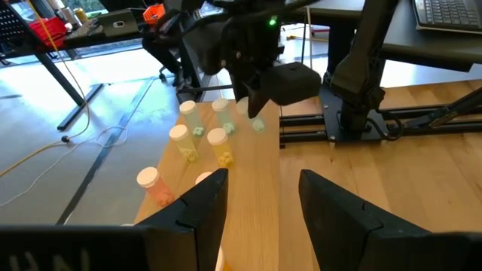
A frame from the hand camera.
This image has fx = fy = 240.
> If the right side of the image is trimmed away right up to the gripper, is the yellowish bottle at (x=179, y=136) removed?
No
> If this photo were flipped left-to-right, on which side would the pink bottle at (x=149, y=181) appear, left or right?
Right
